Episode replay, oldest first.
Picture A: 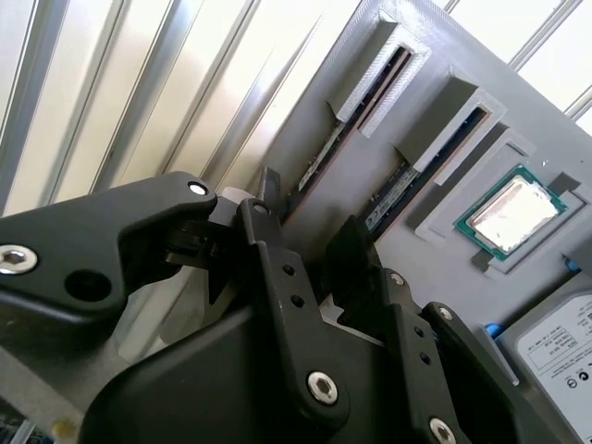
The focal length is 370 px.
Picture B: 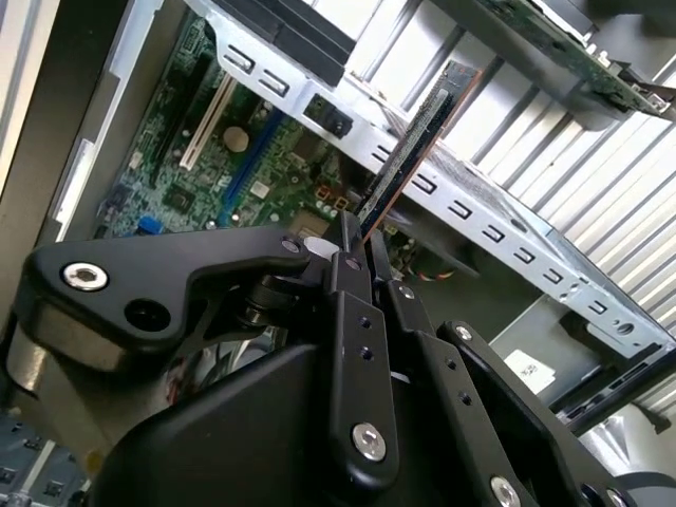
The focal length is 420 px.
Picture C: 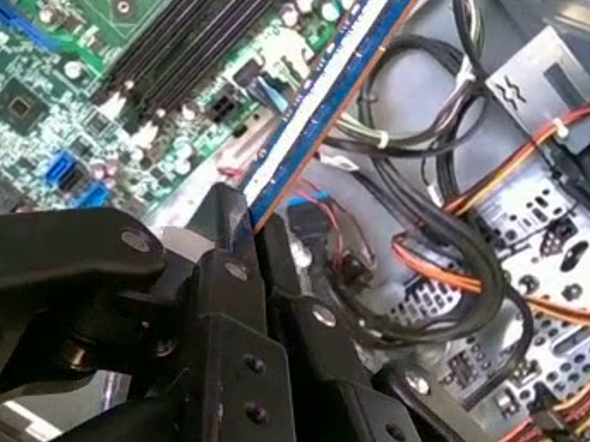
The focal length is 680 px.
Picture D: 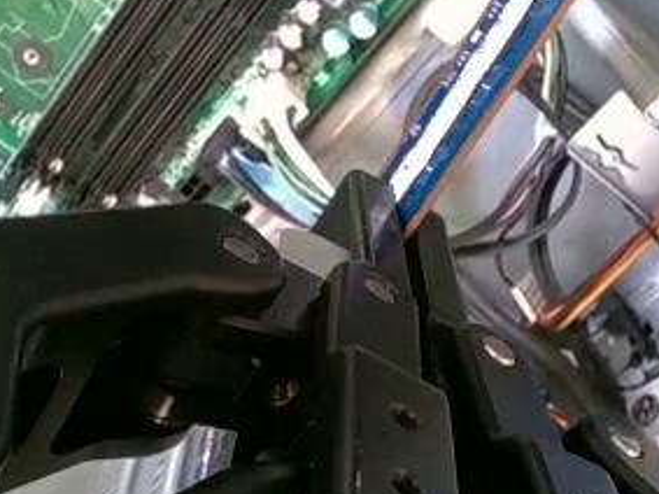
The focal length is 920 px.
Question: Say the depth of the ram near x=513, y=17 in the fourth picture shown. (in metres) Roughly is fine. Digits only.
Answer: 0.14

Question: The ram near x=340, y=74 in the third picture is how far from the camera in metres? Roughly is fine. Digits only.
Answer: 0.15

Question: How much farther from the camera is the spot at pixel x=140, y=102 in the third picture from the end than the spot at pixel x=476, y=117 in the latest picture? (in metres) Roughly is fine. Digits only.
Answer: 0.15

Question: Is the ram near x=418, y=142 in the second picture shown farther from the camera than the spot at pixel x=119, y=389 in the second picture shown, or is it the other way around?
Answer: ram near x=418, y=142 in the second picture shown

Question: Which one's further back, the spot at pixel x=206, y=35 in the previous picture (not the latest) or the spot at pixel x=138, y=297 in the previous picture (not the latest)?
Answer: spot at pixel x=206, y=35 in the previous picture (not the latest)

